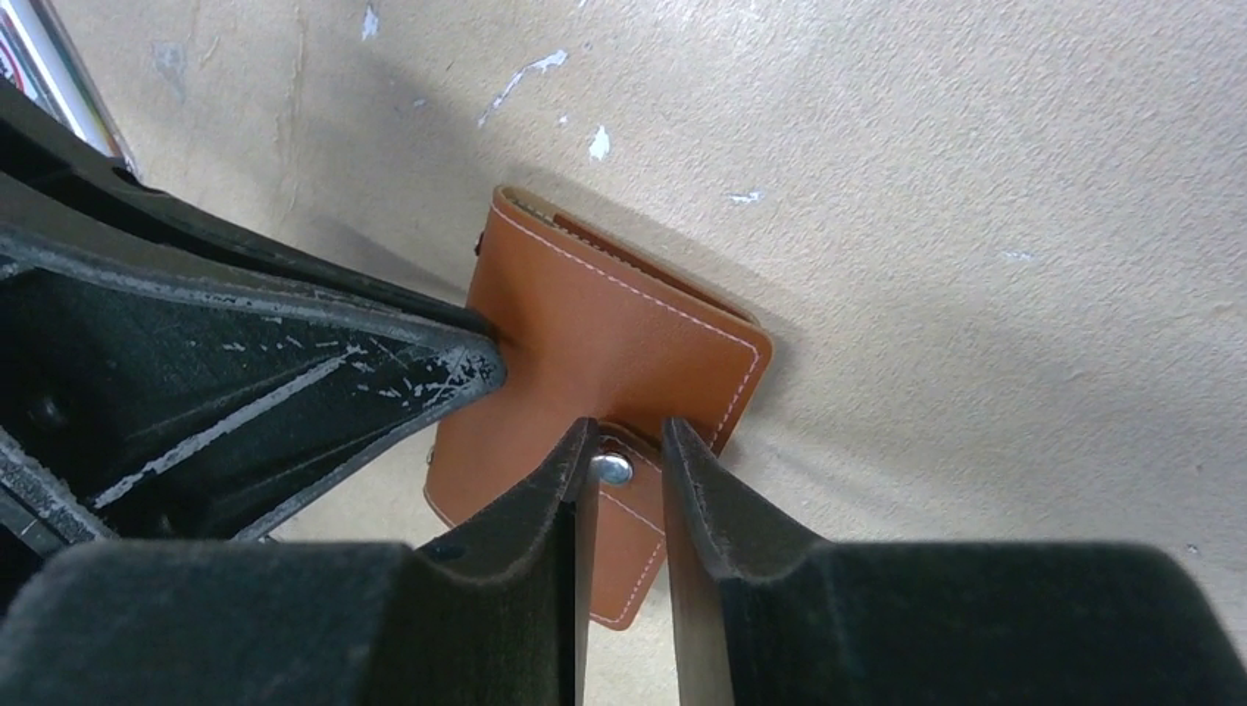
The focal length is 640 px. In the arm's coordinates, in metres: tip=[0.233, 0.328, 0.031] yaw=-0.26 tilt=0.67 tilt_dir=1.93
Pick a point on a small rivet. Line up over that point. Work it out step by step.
Small rivet: pixel (612, 466)
Spot straight below the gripper: (642, 415)
Gap right in the image: about -0.005 m
Gap up in the image: about -0.013 m
Image right, in the arm's axes = (cos(yaw), sin(yaw)) = (cos(-0.26), sin(-0.26)) = (0.966, -0.257)
Image up, in the arm's axes = (-sin(yaw), cos(yaw)) = (0.257, 0.966)
Move = gap right * image right + gap up * image up = -0.005 * (0.966, -0.257) + (-0.013) * (0.257, 0.966) = (-0.008, -0.011) m
New position = tip + move = (0.233, 0.328) + (-0.008, -0.011) = (0.225, 0.317) m
Length of the move = sqrt((-0.008)^2 + (-0.011)^2) = 0.014 m
Already lined up (within 0.02 m)? 0.014 < 0.02, so yes
